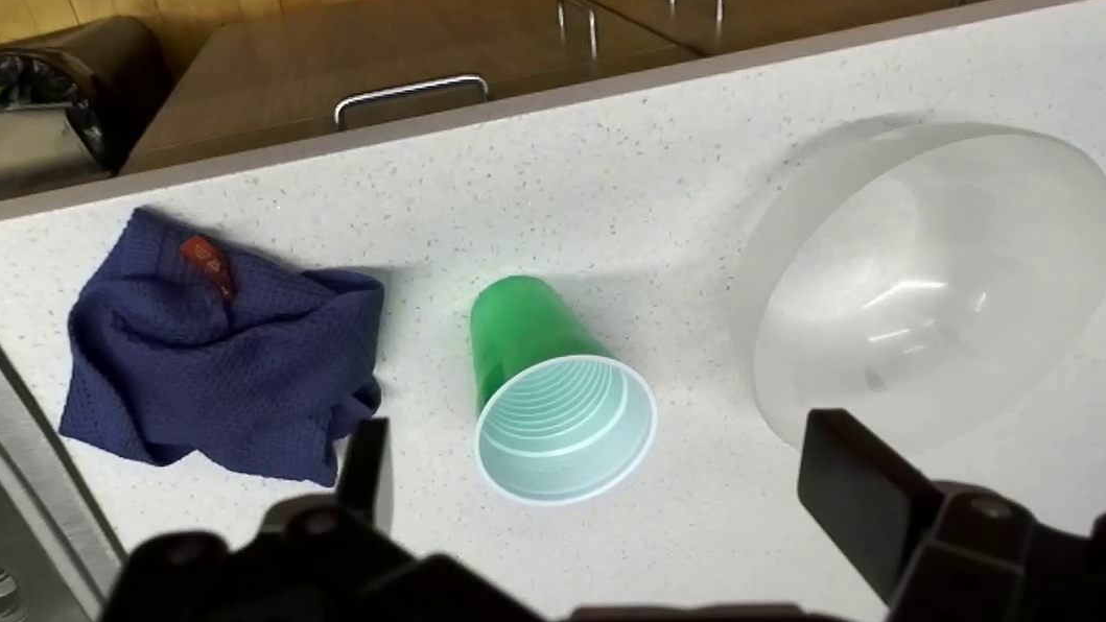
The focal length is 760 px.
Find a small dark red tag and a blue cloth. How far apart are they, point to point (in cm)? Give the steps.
Small dark red tag: pixel (198, 248), depth ≈ 38.9 cm
Blue cloth: pixel (235, 382), depth ≈ 40.3 cm
Gap in the image plane ≈ 7.0 cm
Depth gap = 40.3 − 38.9 = 1.4 cm
Straight-line distance = √(gap in the image plane² + depth gap²) = √(7.0² + 1.4²) = 7.1 cm
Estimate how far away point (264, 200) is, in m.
0.41
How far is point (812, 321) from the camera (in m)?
0.49
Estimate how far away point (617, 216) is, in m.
0.44
